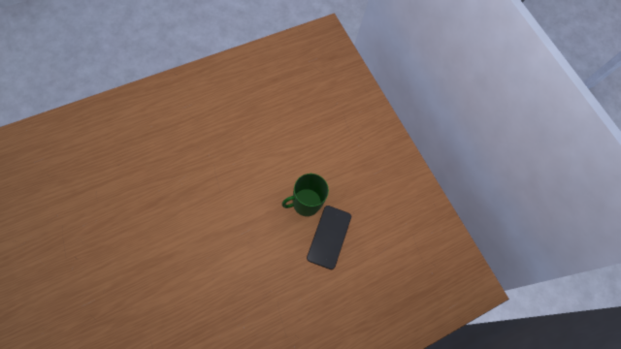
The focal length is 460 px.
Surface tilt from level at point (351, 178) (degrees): 0
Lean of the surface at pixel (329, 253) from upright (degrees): 90
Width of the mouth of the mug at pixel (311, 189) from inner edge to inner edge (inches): 3.2
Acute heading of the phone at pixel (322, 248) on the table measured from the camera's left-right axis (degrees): 71
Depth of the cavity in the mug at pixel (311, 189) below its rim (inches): 4.1
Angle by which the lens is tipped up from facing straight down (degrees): 22
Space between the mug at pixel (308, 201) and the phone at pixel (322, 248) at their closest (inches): 0.4
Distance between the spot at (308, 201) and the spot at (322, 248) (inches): 5.2
